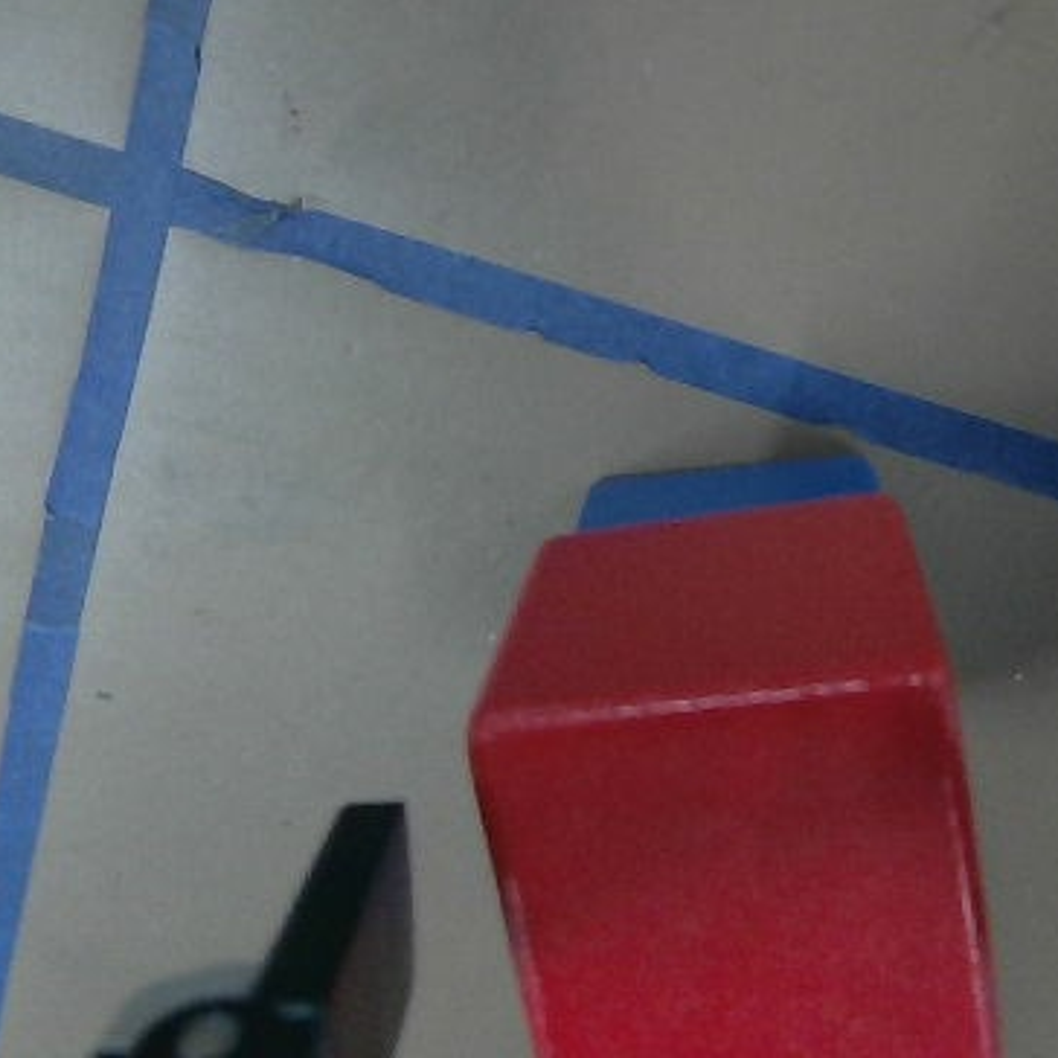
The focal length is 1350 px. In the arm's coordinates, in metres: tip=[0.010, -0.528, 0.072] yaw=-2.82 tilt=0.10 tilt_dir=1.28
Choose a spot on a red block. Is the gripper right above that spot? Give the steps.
Red block: at (716, 754)
Spot straight below the gripper: (742, 850)
Gap right in the image: about -0.002 m
Gap up in the image: about 0.025 m
Image right, in the arm's axes = (cos(yaw), sin(yaw)) = (cos(-2.82), sin(-2.82)) = (-0.949, -0.316)
Image up, in the arm's axes = (-sin(yaw), cos(yaw)) = (0.316, -0.949)
Move = gap right * image right + gap up * image up = -0.002 * (-0.949, -0.316) + 0.025 * (0.316, -0.949) = (0.010, -0.023) m
Target = tip + move = (0.010, -0.528) + (0.010, -0.023) = (0.020, -0.551) m
Distance to move = sqrt(0.010^2 + (-0.023)^2) = 0.025 m
Lined up (within 0.02 m)? 0.025 >= 0.02, so no
